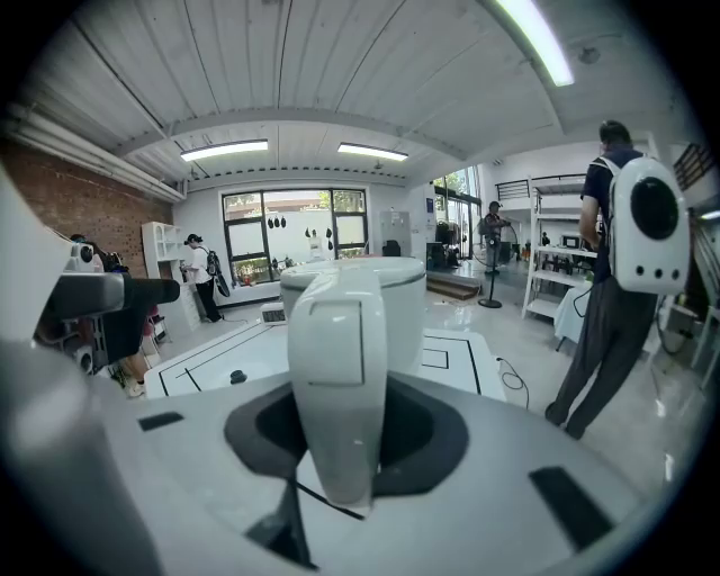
Prompt: Say whether the surface at (x=353, y=225) sits closer to the lens than the surface at (x=264, y=197) does. (Y/N)
Response: N

Prompt: What's the camera depth reading for the surface at (x=305, y=239)? Roughly is fine.
Response: 13 ft

Prompt: What is the Euclidean distance between the surface at (x=305, y=239) and the surface at (x=441, y=214)? Roughly is fine.
Response: 13 ft

Prompt: Say which is more distant from the camera: the surface at (x=250, y=147) or the surface at (x=439, y=264).
Response: The surface at (x=439, y=264)

Prompt: The surface at (x=250, y=147) is how far from the surface at (x=264, y=197)? Roughly is fine.
Response: 6 ft

Prompt: Depth reading at the surface at (x=441, y=214)? Roughly is fine.
Response: 14 ft

Prompt: How far into the scene is the surface at (x=349, y=254), counting from the camera? Roughly is fine.
Response: 14 ft

